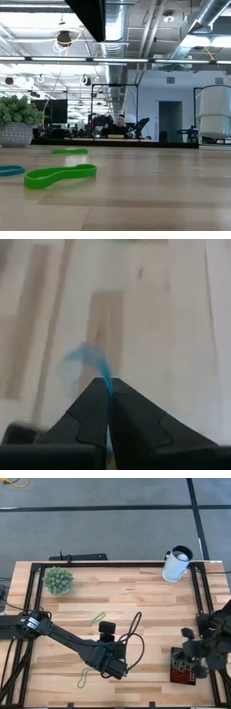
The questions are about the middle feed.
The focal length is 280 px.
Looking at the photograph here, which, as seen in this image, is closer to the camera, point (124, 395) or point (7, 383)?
point (124, 395)

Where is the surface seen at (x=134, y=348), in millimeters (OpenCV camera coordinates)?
(19, -7, 302)

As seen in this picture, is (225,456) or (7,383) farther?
(7,383)

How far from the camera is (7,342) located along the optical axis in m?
0.31

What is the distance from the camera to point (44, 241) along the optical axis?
364 mm

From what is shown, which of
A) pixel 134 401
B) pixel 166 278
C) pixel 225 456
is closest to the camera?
pixel 225 456

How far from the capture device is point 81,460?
0.118ft

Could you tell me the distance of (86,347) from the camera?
30.3cm

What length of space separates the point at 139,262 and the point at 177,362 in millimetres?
135

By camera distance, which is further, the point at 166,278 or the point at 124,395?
the point at 166,278

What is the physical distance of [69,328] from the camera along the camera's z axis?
31.3 cm

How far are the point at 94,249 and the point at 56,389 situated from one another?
0.19 meters

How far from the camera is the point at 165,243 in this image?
1.168ft

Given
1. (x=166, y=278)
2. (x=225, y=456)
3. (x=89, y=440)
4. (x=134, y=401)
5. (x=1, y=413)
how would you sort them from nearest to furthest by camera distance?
(x=225, y=456)
(x=89, y=440)
(x=134, y=401)
(x=1, y=413)
(x=166, y=278)

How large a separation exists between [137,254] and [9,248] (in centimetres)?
17.1

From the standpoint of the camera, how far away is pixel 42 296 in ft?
1.08

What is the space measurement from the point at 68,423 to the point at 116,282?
0.938ft

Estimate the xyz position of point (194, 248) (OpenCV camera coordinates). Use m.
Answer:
(0.095, -0.129, 0.351)

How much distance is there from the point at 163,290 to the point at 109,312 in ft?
0.22

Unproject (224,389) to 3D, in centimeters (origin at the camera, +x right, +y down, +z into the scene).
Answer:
(10.2, 3.3, 28.3)

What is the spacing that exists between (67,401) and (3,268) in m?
0.20

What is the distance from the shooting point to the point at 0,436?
0.877 ft

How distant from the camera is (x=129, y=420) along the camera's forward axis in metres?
0.07
